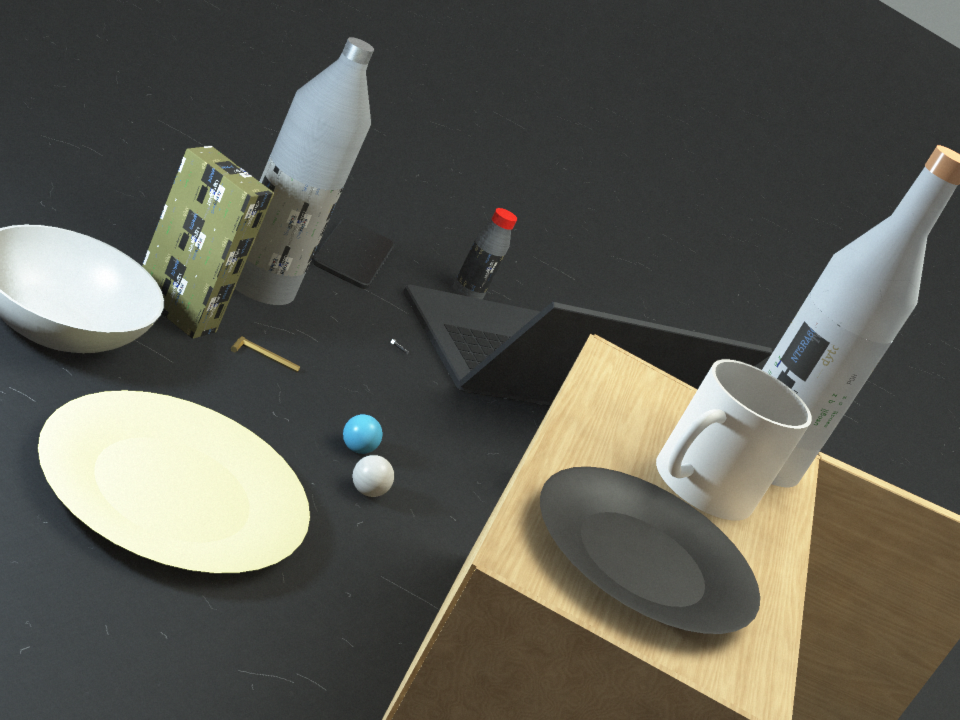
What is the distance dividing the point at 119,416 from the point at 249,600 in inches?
9.34

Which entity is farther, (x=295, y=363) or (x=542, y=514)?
(x=295, y=363)

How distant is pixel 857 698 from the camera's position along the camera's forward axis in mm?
1459

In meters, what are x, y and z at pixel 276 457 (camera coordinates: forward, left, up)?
(1.445, 0.194, -0.093)

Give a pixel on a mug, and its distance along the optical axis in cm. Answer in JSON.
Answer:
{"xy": [733, 440], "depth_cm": 114.3}

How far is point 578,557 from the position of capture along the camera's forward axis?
3.325 feet

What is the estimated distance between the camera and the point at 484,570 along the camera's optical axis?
0.976m

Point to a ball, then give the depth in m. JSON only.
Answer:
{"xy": [373, 476], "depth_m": 1.464}

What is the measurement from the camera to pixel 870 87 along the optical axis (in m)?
4.289

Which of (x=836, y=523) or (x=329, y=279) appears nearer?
(x=836, y=523)

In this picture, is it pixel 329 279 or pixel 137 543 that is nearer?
pixel 137 543

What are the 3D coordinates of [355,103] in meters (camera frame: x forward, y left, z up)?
(1.628, 0.134, 0.275)

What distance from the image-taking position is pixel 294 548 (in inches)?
52.69

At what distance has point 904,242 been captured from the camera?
1.177 metres

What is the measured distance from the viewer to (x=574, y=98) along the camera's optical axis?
2.935m

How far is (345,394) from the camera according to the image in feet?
5.357

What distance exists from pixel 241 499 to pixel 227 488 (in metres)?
0.017

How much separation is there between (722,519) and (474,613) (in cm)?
27.0

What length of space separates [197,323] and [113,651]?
19.51 inches
